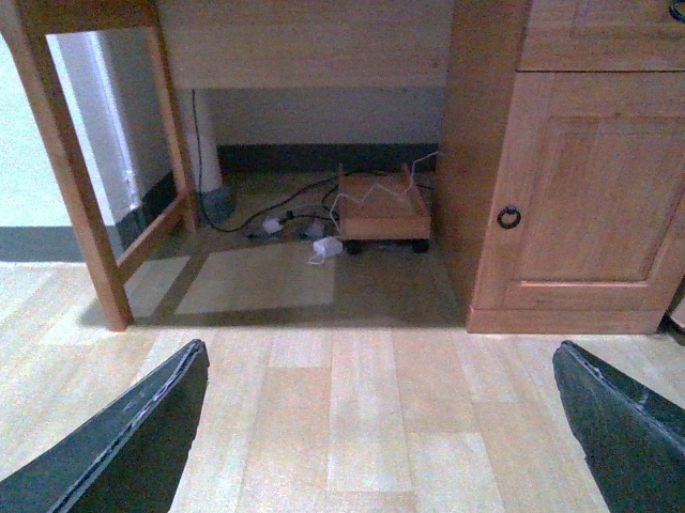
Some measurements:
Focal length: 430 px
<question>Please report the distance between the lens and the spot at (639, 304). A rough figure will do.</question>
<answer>88 cm</answer>
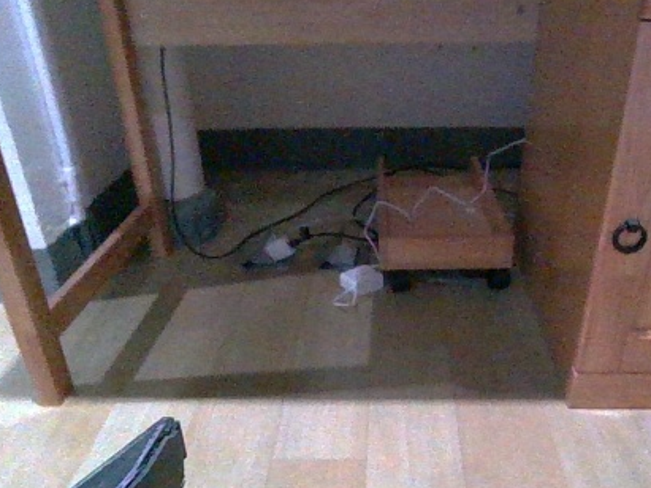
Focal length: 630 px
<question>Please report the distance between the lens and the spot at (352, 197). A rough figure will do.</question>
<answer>164 cm</answer>
